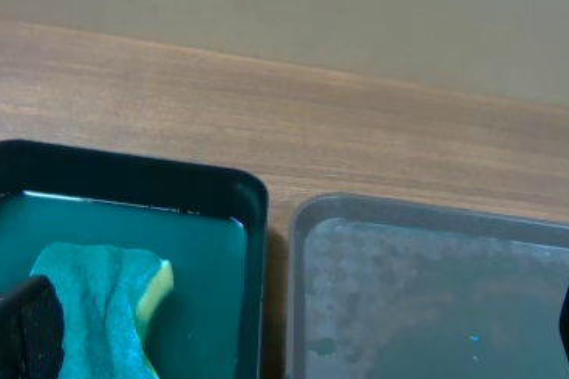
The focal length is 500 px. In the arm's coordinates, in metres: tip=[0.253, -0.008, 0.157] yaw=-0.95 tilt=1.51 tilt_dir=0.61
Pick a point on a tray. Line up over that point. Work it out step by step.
Tray: pixel (427, 285)
Where the gripper would land: below the picture
Error right in the picture ≈ 0.115 m
Error up in the picture ≈ 0.185 m
Picture right, in the arm's axes = (cos(yaw), sin(yaw)) = (cos(-0.95), sin(-0.95)) = (0.582, -0.813)
Picture up, in the arm's axes = (-sin(yaw), cos(yaw)) = (0.813, 0.582)
Move = error right * picture right + error up * picture up = 0.115 * (0.582, -0.813) + 0.185 * (0.813, 0.582) = (0.217, 0.014) m
New position = tip + move = (0.253, -0.008) + (0.217, 0.014) = (0.470, 0.006) m
Length of the move = sqrt(0.217^2 + 0.014^2) = 0.217 m
Lined up before moving (within 0.02 m)? 0.217 >= 0.02, so no
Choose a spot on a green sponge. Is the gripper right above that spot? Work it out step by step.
Green sponge: pixel (112, 280)
Where the gripper would land: below the picture
Error right in the picture ≈ -0.078 m
Error up in the picture ≈ 0.117 m
Picture right, in the arm's axes = (cos(yaw), sin(yaw)) = (cos(-0.95), sin(-0.95)) = (0.582, -0.813)
Picture up, in the arm's axes = (-sin(yaw), cos(yaw)) = (0.813, 0.582)
Move = error right * picture right + error up * picture up = -0.078 * (0.582, -0.813) + 0.117 * (0.813, 0.582) = (0.050, 0.132) m
New position = tip + move = (0.253, -0.008) + (0.050, 0.132) = (0.303, 0.124) m
Length of the move = sqrt(0.050^2 + 0.132^2) = 0.141 m
Lined up (within 0.02 m)? 0.141 >= 0.02, so no
